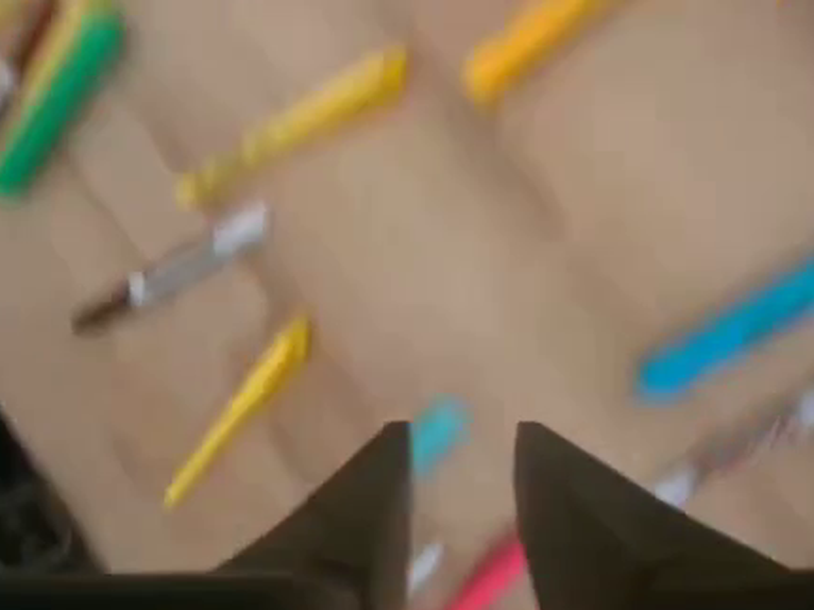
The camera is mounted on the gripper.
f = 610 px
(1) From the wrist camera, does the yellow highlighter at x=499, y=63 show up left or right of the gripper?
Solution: I'd say right.
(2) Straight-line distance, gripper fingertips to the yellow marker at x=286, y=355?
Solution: Looks like 0.207 m.
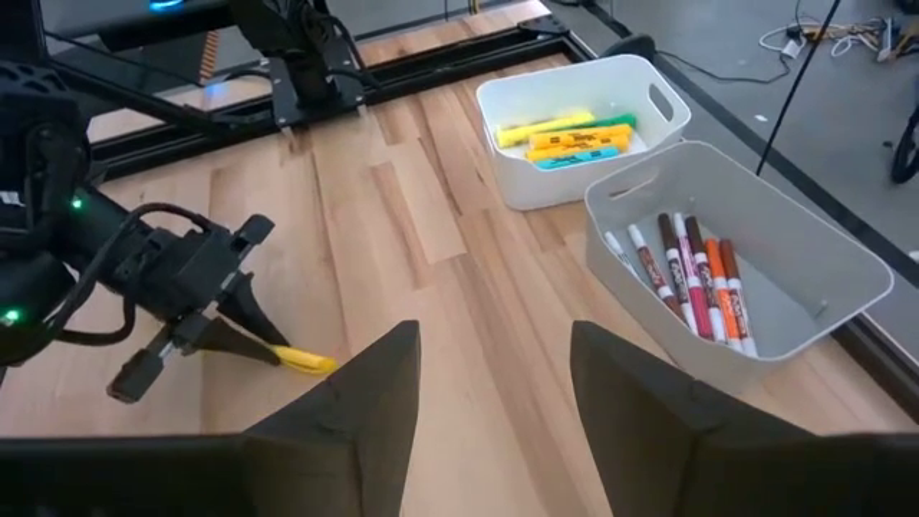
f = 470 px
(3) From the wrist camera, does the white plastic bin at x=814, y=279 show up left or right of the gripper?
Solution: I'd say right.
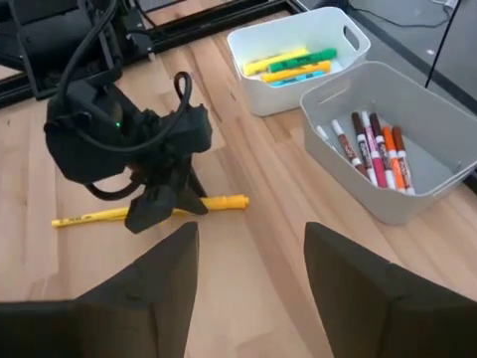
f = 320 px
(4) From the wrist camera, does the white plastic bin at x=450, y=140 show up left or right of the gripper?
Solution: I'd say right.
